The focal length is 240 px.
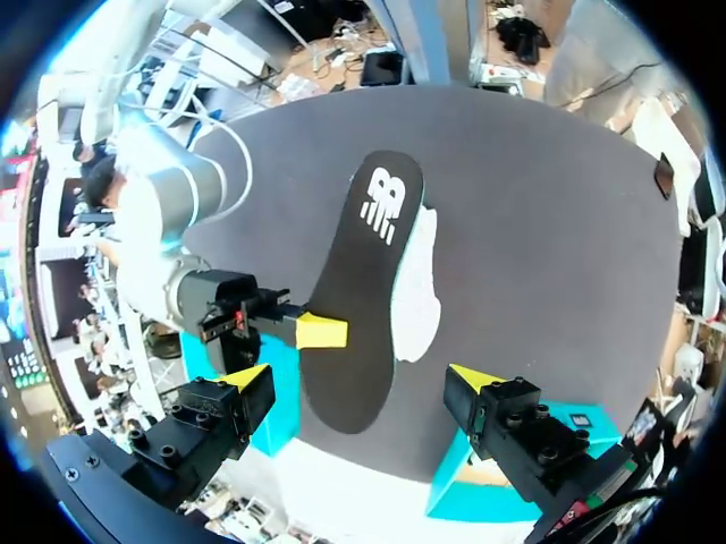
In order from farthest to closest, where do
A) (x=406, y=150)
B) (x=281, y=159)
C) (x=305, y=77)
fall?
(x=305, y=77) > (x=281, y=159) > (x=406, y=150)

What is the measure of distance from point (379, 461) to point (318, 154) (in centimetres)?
79.2

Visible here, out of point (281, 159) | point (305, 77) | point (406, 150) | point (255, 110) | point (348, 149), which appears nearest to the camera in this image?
point (406, 150)

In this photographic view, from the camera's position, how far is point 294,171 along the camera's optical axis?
1.710ft

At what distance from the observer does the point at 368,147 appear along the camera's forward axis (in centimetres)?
45.3

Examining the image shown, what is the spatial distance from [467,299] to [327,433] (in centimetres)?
50.4

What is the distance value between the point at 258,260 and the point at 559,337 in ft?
2.36

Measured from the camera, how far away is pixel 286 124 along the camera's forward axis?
52.2cm

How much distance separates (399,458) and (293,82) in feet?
6.30

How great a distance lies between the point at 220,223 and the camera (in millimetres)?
632

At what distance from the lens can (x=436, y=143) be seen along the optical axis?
404mm

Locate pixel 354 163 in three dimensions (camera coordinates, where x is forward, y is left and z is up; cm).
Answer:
(46.7, 1.3, 24.1)

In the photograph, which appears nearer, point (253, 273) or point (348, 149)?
point (348, 149)

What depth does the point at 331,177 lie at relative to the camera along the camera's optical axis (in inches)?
19.22

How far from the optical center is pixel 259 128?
0.56m

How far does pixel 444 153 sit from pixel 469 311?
305 millimetres

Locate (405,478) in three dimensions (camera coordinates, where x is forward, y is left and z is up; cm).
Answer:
(48.1, -12.4, -55.5)

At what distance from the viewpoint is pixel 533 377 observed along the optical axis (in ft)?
1.19

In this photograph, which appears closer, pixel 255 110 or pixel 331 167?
pixel 331 167

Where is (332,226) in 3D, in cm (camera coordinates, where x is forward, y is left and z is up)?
(49.6, 5.9, 10.9)

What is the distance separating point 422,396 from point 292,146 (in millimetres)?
656

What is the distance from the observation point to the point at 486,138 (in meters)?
0.37

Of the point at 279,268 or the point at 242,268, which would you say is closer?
the point at 279,268
